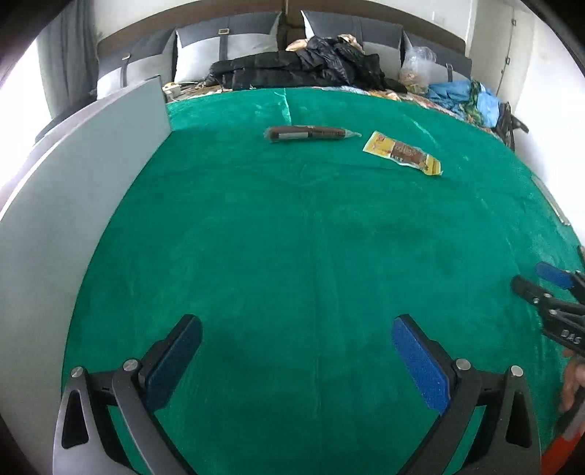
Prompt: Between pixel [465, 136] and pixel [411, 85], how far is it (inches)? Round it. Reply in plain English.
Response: approx 33 inches

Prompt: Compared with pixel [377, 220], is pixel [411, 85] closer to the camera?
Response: No.

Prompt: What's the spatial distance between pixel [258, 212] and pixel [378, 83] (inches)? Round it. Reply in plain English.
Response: Looks like 38 inches.

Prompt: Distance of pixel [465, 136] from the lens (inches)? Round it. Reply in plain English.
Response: Depth: 14 inches.

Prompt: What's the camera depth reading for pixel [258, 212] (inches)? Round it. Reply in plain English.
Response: Roughly 7 inches from the viewpoint.

